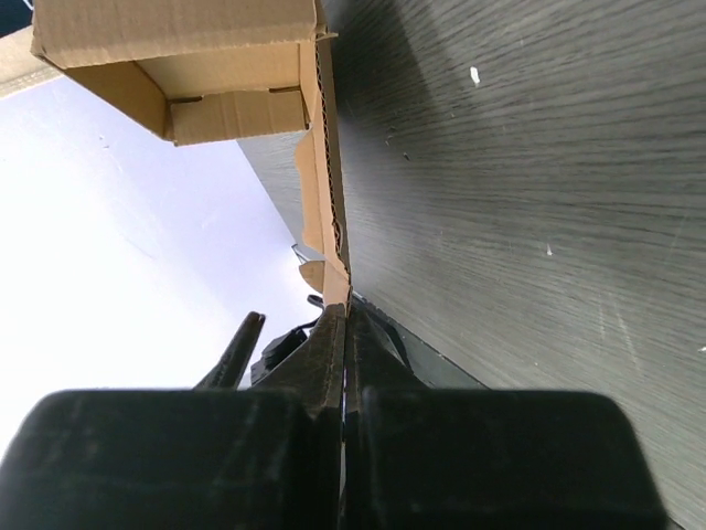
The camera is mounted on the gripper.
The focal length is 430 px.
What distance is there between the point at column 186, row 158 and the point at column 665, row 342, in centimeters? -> 69.4
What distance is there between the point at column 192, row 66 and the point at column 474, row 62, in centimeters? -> 15.2
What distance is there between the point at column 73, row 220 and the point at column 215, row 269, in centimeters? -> 22.4
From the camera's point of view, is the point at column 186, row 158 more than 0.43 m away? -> Yes
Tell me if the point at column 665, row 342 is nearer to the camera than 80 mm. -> No
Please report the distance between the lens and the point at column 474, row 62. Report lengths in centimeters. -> 12.4
